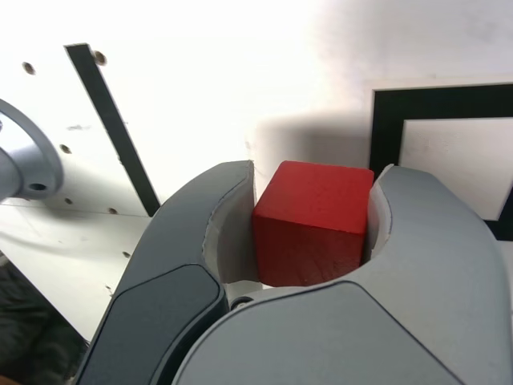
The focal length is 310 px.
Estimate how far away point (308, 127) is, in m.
0.193
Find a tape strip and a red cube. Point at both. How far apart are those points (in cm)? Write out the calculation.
Tape strip: at (113, 124), depth ≈ 23.3 cm
Red cube: at (313, 220), depth ≈ 10.3 cm
Gap across the image ≈ 13.8 cm
Depth gap = 23.3 - 10.3 = 13.0 cm
Straight-line distance = √(gap across the image² + depth gap²) = √(13.8² + 13.0²) = 19.0 cm
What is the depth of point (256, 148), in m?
0.212
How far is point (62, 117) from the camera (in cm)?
24.2
